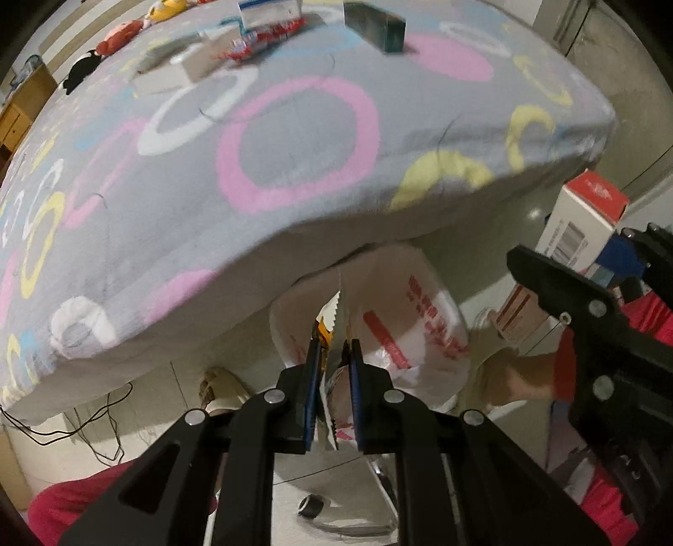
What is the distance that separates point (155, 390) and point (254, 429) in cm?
66.0

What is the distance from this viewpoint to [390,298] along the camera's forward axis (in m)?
0.480

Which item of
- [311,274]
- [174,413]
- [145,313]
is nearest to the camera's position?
[145,313]

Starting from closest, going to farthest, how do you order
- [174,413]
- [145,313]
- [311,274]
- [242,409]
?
[242,409] < [145,313] < [311,274] < [174,413]

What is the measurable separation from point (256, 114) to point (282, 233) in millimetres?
83

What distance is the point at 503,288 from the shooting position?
535mm

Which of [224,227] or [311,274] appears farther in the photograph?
[311,274]

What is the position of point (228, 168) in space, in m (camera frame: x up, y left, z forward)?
(0.061, 0.056, 0.120)

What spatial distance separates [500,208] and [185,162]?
0.729 metres

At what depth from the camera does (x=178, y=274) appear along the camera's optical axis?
0.368 feet

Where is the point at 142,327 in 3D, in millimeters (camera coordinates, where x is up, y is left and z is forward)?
(-25, 105, 112)

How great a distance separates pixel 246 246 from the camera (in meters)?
0.113

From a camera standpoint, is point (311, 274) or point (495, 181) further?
point (311, 274)

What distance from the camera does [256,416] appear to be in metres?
0.066

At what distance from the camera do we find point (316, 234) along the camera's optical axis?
0.134 metres

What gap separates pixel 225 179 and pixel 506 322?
165mm

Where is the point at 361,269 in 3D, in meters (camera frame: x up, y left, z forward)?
(0.018, -0.038, 0.362)

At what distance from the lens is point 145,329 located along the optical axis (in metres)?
0.114

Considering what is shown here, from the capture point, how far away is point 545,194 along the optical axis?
0.601m

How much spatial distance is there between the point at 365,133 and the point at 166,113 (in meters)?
0.160

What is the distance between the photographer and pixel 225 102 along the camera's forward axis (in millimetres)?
134

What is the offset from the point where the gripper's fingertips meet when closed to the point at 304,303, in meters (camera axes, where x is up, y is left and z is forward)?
(0.005, 0.042, 0.231)

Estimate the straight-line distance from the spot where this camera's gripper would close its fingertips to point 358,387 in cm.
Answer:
4.9

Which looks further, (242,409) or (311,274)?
(311,274)

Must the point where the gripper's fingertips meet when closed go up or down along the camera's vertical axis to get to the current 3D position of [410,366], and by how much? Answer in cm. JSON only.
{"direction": "down", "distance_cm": 12.0}

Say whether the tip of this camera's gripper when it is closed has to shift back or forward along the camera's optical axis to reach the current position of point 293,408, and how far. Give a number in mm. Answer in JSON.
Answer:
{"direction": "back", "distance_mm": 57}

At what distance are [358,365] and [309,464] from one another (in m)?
0.523
